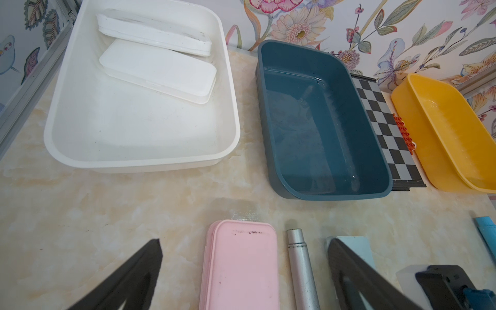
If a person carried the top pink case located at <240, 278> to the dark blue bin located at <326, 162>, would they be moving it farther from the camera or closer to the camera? Farther.
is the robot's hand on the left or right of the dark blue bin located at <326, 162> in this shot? Left.
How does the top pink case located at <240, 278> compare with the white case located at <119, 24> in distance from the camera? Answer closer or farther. Closer.
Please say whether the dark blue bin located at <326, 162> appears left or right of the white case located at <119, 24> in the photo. Right.
